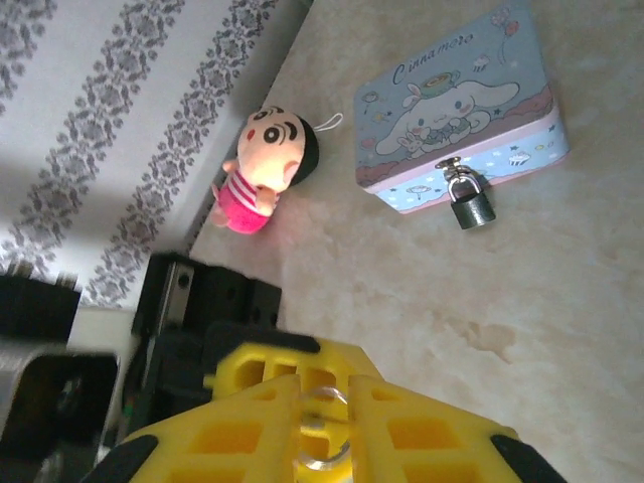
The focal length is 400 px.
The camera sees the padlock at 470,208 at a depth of 14 inches.
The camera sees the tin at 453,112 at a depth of 13 inches.
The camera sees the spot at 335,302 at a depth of 18 inches.
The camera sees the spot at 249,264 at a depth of 23 inches.
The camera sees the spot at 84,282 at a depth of 26 inches.
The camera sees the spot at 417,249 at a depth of 16 inches.
